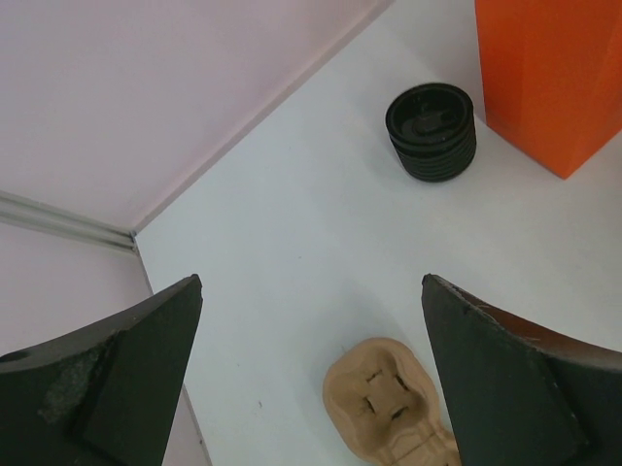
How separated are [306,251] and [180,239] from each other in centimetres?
24.2

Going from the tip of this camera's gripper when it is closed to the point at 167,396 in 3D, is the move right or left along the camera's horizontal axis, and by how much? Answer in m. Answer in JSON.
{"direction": "left", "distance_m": 0.043}

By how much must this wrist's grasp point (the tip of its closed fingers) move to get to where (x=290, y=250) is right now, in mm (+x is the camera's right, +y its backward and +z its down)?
(-32, -387, 3)

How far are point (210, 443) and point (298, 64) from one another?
0.578 m

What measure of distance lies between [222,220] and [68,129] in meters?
0.242

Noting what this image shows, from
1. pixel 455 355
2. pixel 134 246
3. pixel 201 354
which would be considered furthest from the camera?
pixel 134 246

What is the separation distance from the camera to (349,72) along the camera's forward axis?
0.573 meters

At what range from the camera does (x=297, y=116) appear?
1.950 ft

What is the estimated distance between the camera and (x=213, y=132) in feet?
2.068

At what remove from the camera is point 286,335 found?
0.506m

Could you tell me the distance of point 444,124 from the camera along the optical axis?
0.414 m

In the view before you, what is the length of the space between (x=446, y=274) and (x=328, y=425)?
0.746 ft

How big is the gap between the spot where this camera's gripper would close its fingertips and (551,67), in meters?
0.276

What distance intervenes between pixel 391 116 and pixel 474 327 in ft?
1.184

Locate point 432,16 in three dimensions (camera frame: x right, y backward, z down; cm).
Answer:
(16.9, -53.5, -31.3)

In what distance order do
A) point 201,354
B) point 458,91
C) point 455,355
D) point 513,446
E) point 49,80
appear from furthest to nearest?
point 201,354 > point 49,80 > point 458,91 > point 455,355 > point 513,446

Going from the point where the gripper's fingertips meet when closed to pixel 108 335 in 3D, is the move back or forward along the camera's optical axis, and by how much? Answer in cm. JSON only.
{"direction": "back", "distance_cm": 6.3}

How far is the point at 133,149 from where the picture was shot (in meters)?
0.581

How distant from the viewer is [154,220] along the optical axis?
26.69 inches

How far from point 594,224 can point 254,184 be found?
442 millimetres

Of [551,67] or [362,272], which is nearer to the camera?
[551,67]

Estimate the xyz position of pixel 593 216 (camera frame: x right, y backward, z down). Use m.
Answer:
(0.289, -0.389, -0.020)

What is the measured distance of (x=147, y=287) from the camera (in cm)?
65.6

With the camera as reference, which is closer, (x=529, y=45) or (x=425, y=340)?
(x=529, y=45)

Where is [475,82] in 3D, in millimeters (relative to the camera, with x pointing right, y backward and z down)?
(206, -481, -197)

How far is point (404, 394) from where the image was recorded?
40.3 cm

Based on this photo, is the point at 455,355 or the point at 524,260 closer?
the point at 455,355
